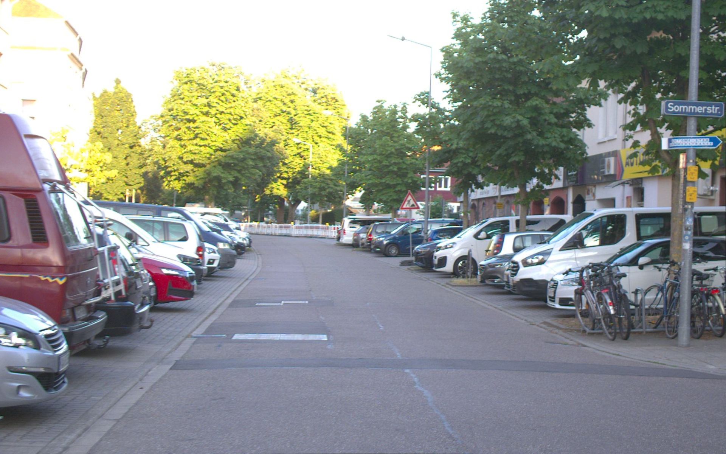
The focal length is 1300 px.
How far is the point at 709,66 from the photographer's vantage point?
17.2 metres

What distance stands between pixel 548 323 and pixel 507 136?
14.4m

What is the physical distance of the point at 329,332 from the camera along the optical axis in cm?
1901

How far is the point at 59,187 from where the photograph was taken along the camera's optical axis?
12110 millimetres

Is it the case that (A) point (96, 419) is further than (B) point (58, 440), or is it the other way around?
(A) point (96, 419)

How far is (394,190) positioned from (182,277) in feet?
169

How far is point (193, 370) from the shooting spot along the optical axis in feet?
45.7

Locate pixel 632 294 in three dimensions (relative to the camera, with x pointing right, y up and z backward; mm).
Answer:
(3868, -1019, -18458)

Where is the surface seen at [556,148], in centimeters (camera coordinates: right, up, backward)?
(513, 192, -3399)

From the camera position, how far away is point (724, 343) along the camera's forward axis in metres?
18.3

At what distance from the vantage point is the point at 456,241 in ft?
134

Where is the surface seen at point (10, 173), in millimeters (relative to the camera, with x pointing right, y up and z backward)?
(-3131, 437, -11567)

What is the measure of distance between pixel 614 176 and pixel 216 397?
3532cm

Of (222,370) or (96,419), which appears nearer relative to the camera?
(96,419)

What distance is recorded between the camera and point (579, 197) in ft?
173

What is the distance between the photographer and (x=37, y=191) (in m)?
11.6

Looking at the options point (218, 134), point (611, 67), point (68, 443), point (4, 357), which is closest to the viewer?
point (4, 357)

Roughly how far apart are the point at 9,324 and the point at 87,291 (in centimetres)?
277

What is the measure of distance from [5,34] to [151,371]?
57404 millimetres

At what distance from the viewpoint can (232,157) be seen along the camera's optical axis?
66089 mm

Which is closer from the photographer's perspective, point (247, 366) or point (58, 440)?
point (58, 440)

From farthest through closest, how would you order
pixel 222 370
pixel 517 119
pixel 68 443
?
1. pixel 517 119
2. pixel 222 370
3. pixel 68 443

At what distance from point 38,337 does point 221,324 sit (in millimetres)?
11353
